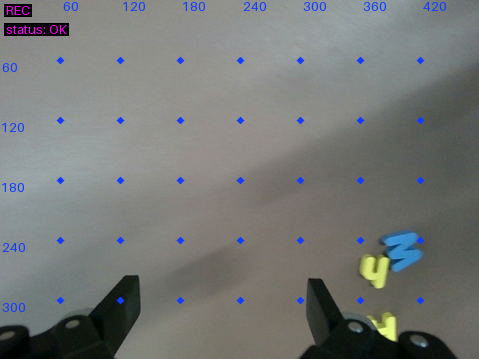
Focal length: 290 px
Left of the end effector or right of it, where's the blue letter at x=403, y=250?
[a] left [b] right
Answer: [b] right
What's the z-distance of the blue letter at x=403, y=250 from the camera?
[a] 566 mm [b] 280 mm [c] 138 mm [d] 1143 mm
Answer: [b] 280 mm
